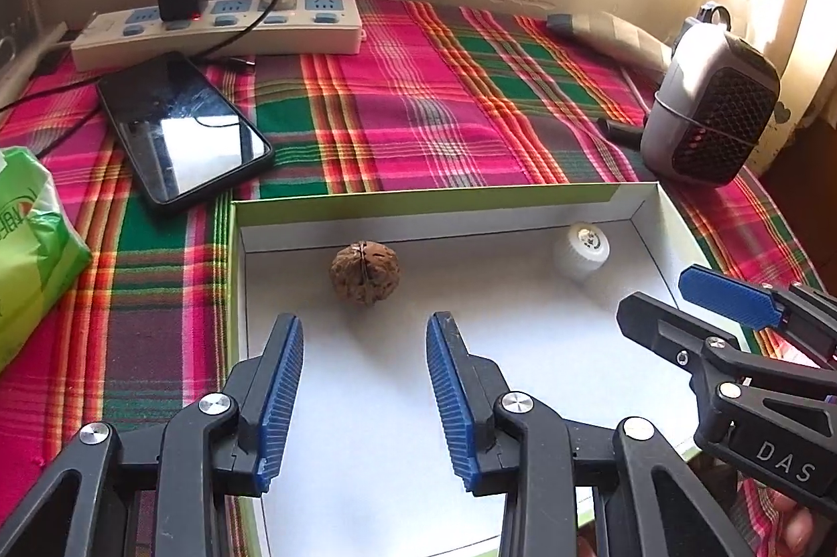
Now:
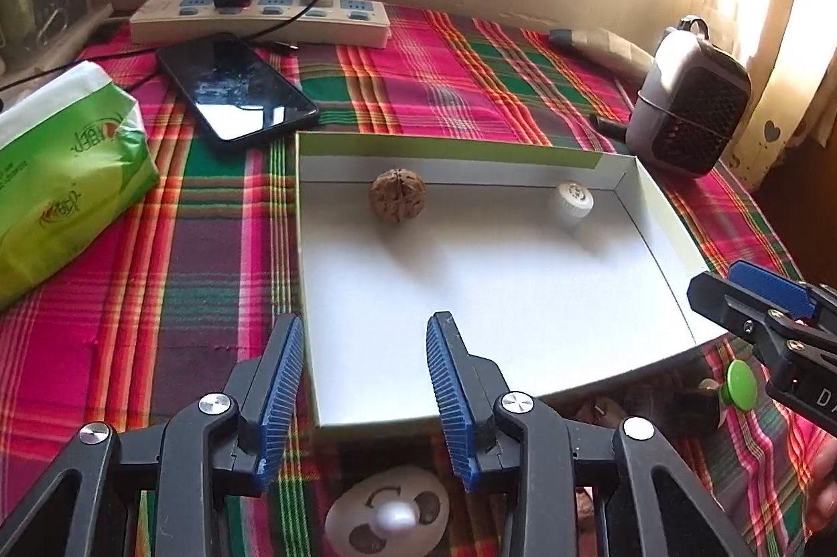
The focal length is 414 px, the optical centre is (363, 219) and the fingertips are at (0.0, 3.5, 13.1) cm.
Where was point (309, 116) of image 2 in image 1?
[260, 158]
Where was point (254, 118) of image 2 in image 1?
[199, 165]
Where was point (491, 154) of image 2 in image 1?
[484, 202]
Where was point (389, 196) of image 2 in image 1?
[352, 281]
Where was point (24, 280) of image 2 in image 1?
out of view
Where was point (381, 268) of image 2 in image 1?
[346, 364]
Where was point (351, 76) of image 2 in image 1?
[316, 96]
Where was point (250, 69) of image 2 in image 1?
[195, 99]
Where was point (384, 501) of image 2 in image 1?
out of view
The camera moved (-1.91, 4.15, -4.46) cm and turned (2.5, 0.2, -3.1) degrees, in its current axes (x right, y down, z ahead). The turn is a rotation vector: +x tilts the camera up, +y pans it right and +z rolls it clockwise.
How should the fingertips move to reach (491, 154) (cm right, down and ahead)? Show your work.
In image 1: (484, 202)
Lens distortion: small
Corrected for the turn = (484, 202) rotated by (-2.5, -0.2, 3.1) degrees = (483, 227)
Shift in y = 227 − 154 = 73 px
Pixels from centre = 227 − 219 = 8 px
Depth = (focal length × move down − pixels from centre × move ahead) / shift = (414 × 4.15 − 8 × (-4.46)) / 73 = (1718.1 − (-35.68)) / 73 = 1753.78 / 73 = 24.0 cm
Right of the camera ≈ 7.8 cm
Down from the camera ≈ -4.0 cm
Offset = (right, down, depth) − fingertips = (7.8, -4.0, 24.0) − (0.0, 3.5, 13.1) = (7.8, -7.5, 10.9) cm
Between the fingers? no
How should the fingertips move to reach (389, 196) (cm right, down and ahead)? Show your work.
In image 1: (352, 281)
Lens distortion: small
Corrected for the turn = (352, 281) rotated by (-2.5, -0.2, 3.1) degrees = (347, 299)
Shift in y = 299 − 196 = 103 px
Pixels from centre = 299 − 219 = 80 px
Depth = (focal length × move down − pixels from centre × move ahead) / shift = (414 × 4.15 − 80 × (-4.46)) / 103 = (1718.1 − (-356.8)) / 103 = 2074.9 / 103 = 20.1 cm
Right of the camera = (x − centre x) × depth / focal length = (389 − 363) × 20.1 / 414 = 1.3 cm
Down from the camera = (y − centre y) × depth / focal length = (196 − 219) × 20.1 / 414 = -1.1 cm
Offset = (right, down, depth) − fingertips = (1.3, -1.1, 20.1) − (0.0, 3.5, 13.1) = (1.3, -4.6, 7.0) cm
Between the fingers? no
